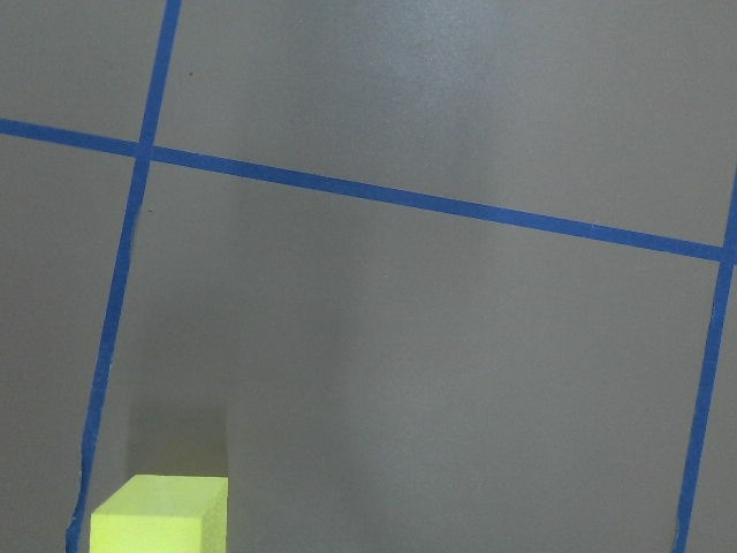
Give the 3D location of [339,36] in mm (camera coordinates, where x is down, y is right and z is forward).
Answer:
(-159, -20, 355)

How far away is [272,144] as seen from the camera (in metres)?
0.354

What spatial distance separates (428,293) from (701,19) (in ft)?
0.864

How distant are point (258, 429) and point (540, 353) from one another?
0.639 ft

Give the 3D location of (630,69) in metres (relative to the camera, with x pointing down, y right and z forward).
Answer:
(-0.139, 0.177, 0.358)

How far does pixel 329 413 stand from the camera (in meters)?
0.354

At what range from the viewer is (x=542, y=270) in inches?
14.02

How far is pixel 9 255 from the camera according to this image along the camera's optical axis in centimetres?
35.1

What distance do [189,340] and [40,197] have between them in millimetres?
137

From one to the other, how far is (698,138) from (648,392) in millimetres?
175

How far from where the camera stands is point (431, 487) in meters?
0.355

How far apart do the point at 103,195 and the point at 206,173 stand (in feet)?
0.230

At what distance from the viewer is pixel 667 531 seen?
357 mm

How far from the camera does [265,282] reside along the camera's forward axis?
13.92 inches

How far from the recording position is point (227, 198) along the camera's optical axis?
0.354 metres

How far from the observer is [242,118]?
354 mm

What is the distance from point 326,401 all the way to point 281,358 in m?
0.041

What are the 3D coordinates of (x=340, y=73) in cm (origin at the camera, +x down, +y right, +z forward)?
(-13.5, -1.9, 35.5)
